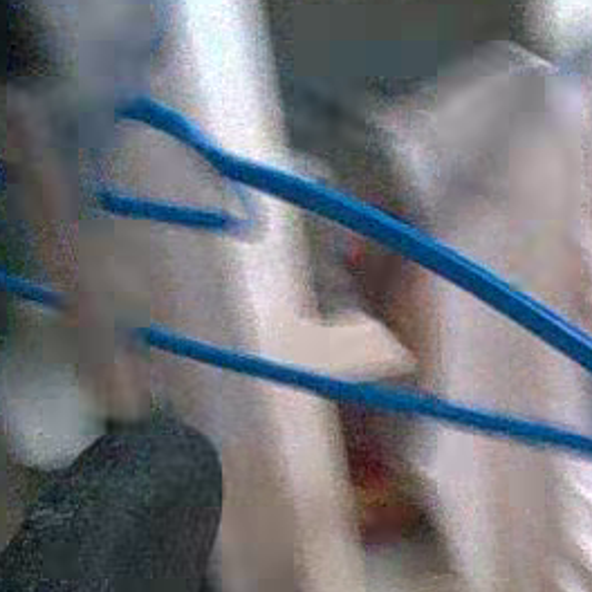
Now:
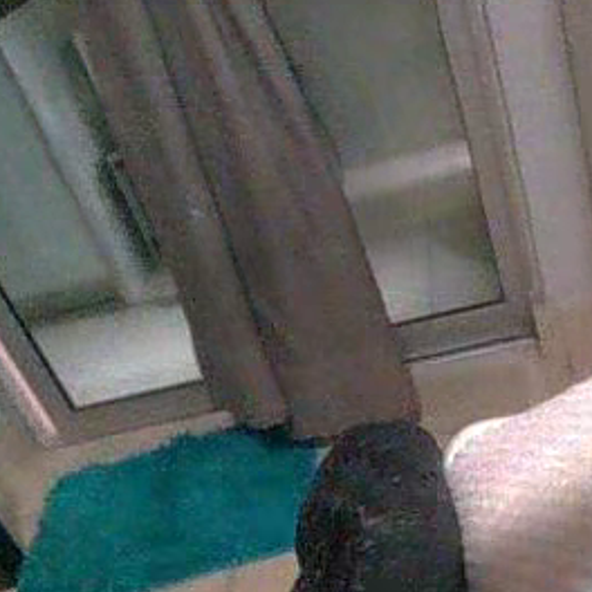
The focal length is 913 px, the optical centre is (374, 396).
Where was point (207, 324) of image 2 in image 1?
out of view
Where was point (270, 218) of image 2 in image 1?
out of view
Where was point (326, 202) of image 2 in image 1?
out of view
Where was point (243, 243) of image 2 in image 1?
out of view
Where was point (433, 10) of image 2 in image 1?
hidden
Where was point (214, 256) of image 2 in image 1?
out of view
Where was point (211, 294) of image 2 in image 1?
out of view
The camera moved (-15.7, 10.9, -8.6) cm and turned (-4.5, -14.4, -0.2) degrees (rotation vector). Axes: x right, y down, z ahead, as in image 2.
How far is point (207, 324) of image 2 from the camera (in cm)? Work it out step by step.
In image 1: out of view, so can't triangulate
Depth by eye: about 126.5 cm
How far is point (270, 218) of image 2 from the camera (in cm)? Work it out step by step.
In image 1: out of view, so can't triangulate
Depth by eye: about 116.6 cm
